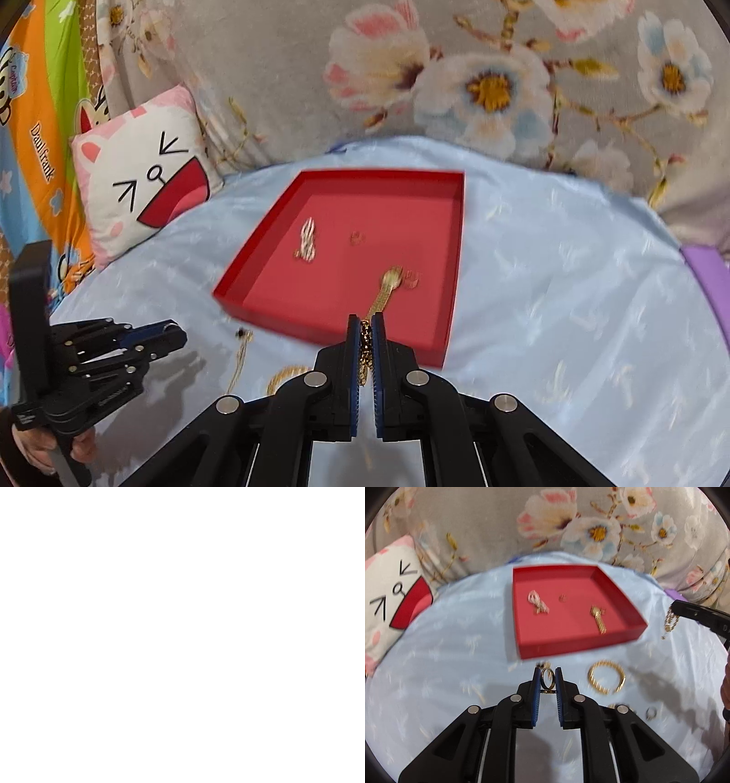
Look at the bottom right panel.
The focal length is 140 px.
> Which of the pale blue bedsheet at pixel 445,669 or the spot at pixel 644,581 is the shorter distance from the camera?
pale blue bedsheet at pixel 445,669
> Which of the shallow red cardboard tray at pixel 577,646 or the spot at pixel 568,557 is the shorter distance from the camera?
shallow red cardboard tray at pixel 577,646
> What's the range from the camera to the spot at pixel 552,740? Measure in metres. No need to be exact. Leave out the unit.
0.13
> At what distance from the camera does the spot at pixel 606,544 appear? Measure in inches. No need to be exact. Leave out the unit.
15
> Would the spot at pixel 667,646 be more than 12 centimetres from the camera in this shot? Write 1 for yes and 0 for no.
1
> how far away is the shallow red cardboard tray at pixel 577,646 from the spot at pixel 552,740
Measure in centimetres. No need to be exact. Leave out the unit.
14
